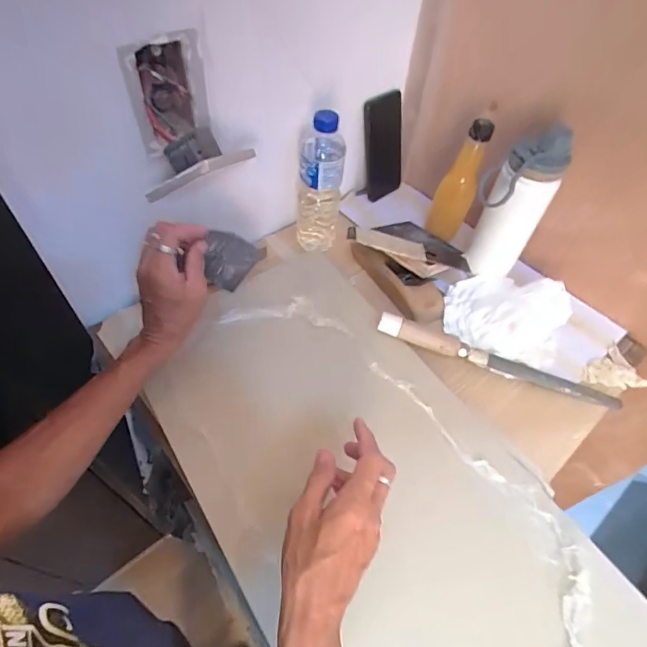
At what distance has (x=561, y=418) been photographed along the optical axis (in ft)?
1.80

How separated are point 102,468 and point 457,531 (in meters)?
0.65

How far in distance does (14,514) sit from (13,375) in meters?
0.19

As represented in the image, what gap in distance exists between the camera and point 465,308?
0.65 meters

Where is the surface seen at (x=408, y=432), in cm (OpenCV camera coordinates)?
(10.2, 13.1, 52.5)

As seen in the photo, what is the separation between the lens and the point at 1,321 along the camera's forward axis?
0.49m

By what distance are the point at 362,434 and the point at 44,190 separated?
1.585 ft

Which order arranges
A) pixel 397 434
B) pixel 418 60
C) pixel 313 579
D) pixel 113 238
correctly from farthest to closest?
1. pixel 418 60
2. pixel 113 238
3. pixel 397 434
4. pixel 313 579

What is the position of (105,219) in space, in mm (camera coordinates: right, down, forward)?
(-285, -135, 570)

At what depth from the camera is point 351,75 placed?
2.269 feet

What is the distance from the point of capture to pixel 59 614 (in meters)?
0.31

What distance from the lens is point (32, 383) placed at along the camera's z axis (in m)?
0.54

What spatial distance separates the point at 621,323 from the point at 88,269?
2.554ft

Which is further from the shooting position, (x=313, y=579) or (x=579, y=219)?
(x=579, y=219)

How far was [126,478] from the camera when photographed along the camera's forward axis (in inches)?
32.69

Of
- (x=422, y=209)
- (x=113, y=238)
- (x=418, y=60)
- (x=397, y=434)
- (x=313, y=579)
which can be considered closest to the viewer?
(x=313, y=579)

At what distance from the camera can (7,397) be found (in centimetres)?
52.7

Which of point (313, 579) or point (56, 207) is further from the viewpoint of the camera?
point (56, 207)

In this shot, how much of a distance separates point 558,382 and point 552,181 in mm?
259

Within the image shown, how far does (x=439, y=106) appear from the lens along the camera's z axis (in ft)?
2.46

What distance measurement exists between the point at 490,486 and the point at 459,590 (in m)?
0.11

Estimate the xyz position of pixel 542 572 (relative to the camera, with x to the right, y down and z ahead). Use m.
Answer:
(0.215, 0.244, 0.429)
